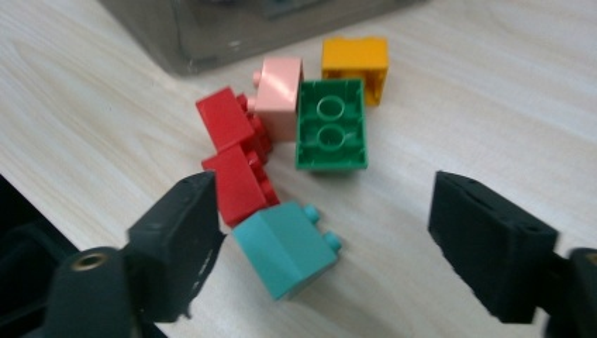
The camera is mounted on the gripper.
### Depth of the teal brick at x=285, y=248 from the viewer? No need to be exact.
5 in.

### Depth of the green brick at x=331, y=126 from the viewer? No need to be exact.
6 in.

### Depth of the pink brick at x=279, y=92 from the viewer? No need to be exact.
6 in.

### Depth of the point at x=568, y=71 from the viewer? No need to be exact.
7 in.

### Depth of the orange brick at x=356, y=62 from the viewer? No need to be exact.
6 in.

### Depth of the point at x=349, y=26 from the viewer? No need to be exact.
8 in.

